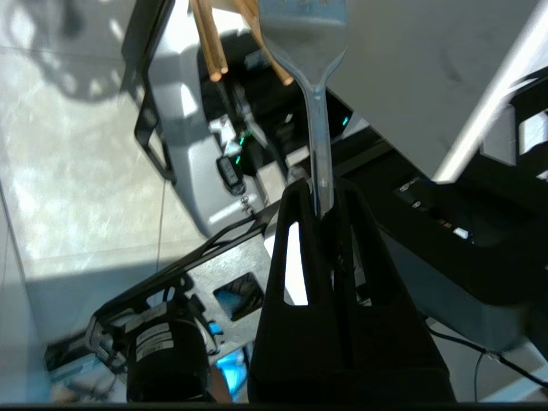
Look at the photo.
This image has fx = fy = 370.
* **farther one between the spot at (487,28) and the spot at (65,287):** The spot at (65,287)
* **farther one between the spot at (39,241) and the spot at (193,234):** The spot at (193,234)
* **lens-to-spot at (142,208) distance:** 111.4 cm
* **depth reading for the spot at (104,232):** 111.0 cm
* **depth of the spot at (111,228):** 111.0 cm
